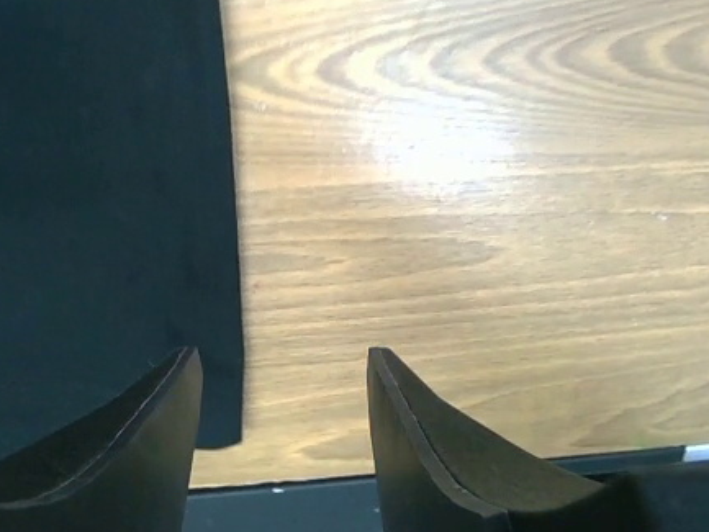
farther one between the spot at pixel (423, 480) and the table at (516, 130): The table at (516, 130).
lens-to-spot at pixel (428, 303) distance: 27.5 cm.
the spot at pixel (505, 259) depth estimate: 27.3 cm.
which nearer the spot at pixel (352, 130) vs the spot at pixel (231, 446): The spot at pixel (352, 130).
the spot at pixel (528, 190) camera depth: 26.2 cm.
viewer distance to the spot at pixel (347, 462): 30.3 cm.
